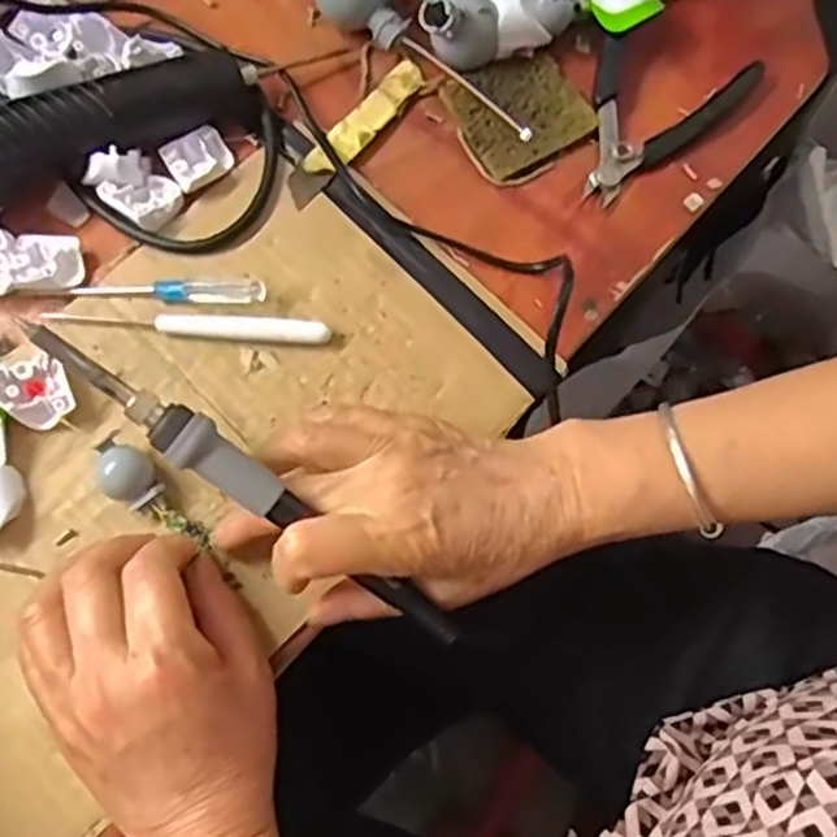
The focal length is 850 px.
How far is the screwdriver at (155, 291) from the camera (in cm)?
40.6
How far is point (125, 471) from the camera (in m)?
0.372
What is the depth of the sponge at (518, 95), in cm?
43.6
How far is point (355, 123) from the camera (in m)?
0.436
